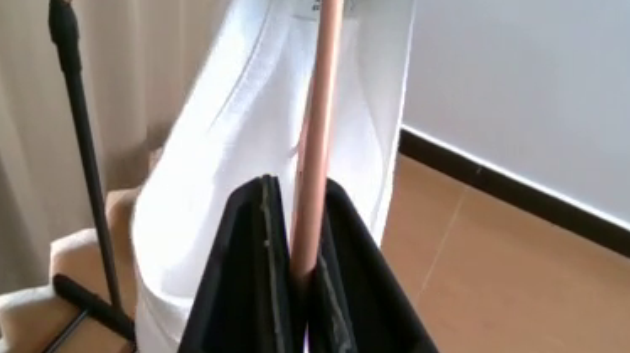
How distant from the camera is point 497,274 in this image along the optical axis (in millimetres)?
1579

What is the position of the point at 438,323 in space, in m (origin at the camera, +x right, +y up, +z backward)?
(0.314, -0.382, -1.435)

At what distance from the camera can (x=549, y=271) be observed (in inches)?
63.62

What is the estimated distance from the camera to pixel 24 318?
1.178 m

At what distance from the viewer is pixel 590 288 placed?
1.595 metres

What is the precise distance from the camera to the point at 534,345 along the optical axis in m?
1.438

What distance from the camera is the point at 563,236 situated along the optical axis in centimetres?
171.8

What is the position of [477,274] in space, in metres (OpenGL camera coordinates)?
(0.444, -0.276, -1.568)

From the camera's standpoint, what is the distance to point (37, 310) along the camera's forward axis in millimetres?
1200

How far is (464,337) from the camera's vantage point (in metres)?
1.424

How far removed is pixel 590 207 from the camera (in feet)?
5.470
